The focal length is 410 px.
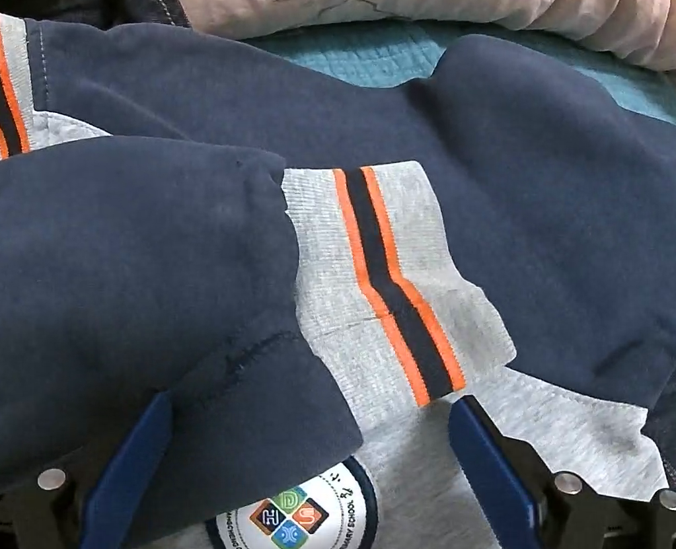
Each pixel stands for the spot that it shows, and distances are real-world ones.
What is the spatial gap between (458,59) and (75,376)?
0.208 metres

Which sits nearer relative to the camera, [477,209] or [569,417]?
[569,417]

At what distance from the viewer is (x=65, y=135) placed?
11.9 cm

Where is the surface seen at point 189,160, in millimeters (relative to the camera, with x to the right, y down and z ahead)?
(-43, -34, 112)

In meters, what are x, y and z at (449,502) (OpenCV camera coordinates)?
(0.032, 0.063, 0.098)

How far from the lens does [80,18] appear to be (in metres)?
0.139

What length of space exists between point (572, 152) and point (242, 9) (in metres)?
0.181

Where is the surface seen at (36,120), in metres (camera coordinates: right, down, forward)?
(-0.113, -0.060, 0.115)

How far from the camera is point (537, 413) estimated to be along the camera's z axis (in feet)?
0.367

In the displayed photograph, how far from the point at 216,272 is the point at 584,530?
106mm

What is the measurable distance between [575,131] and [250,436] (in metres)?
0.185

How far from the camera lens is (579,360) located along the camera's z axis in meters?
0.120

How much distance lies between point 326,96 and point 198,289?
0.115m

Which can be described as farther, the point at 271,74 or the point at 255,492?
the point at 271,74

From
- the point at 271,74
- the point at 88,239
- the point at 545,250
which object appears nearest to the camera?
the point at 88,239

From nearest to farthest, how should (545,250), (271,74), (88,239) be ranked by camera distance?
(88,239)
(545,250)
(271,74)

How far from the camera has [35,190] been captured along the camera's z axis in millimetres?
95

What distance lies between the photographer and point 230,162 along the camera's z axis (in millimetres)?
117

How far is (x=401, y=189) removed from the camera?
0.142m

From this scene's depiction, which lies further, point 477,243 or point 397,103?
point 397,103

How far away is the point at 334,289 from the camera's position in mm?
122

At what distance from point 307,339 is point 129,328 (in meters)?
0.049

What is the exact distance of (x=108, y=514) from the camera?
0.199ft
